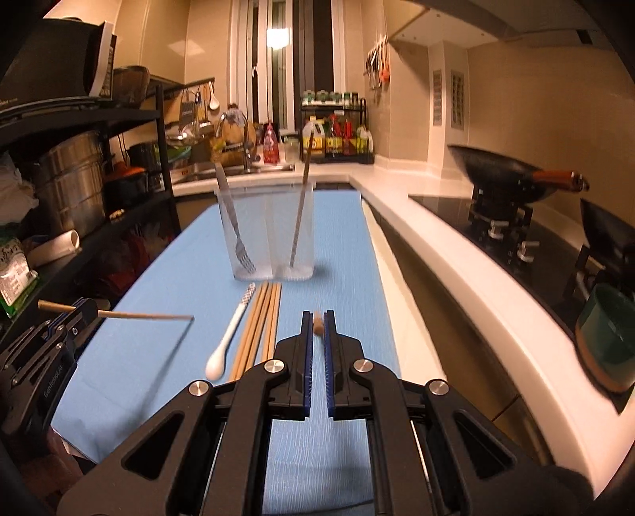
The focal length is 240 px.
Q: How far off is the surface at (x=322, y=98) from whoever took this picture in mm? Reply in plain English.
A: I'd estimate 1200 mm.
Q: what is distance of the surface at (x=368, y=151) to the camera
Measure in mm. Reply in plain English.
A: About 1243 mm.
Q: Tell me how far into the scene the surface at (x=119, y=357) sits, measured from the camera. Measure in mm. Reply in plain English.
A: It's roughly 231 mm from the lens.
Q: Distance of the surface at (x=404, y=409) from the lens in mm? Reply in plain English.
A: Close to 57 mm.
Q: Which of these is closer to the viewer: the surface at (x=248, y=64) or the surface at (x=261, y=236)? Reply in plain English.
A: That would be the surface at (x=261, y=236).
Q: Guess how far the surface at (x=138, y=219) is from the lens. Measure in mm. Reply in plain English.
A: It's 690 mm away.
